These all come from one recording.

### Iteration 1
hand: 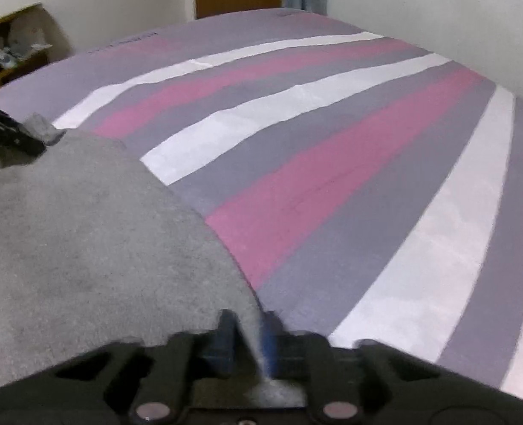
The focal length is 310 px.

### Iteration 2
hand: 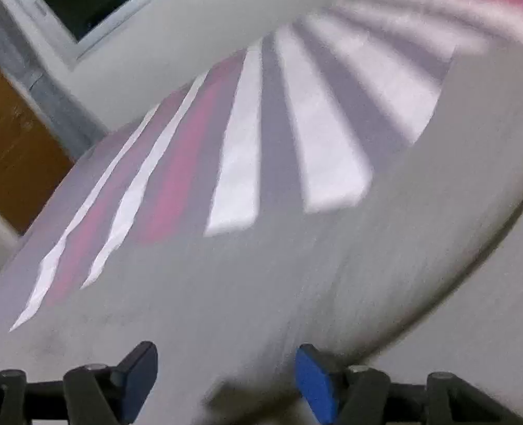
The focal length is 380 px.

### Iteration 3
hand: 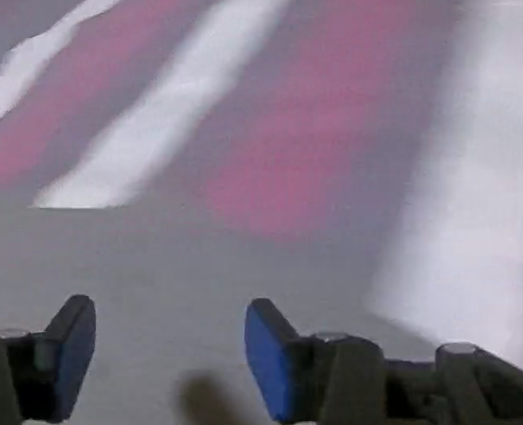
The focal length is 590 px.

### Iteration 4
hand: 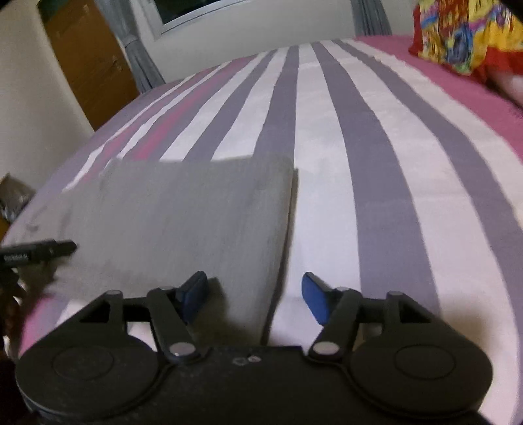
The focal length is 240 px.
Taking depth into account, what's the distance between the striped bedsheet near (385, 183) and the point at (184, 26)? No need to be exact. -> Just about 201 cm.
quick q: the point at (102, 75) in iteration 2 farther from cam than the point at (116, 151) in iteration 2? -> Yes.
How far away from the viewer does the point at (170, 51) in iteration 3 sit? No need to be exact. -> It's roughly 39 cm from the lens.
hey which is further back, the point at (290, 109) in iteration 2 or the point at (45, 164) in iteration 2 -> The point at (45, 164) in iteration 2 is deeper.
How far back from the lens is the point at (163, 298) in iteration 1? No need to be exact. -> I'd estimate 12 cm.
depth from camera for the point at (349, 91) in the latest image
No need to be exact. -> 32 cm.
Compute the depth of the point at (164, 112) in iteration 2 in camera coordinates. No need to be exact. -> 109 cm.
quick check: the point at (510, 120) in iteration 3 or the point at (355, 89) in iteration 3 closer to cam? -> The point at (510, 120) in iteration 3 is nearer.
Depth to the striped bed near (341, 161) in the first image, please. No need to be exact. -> About 25 cm from the camera.
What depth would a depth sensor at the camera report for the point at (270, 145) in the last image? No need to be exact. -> 26 cm from the camera.
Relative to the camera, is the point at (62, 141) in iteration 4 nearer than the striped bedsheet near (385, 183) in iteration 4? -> No.
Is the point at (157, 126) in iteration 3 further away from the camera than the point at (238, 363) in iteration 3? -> Yes.
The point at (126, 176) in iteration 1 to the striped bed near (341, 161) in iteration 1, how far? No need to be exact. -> I get 16 cm.
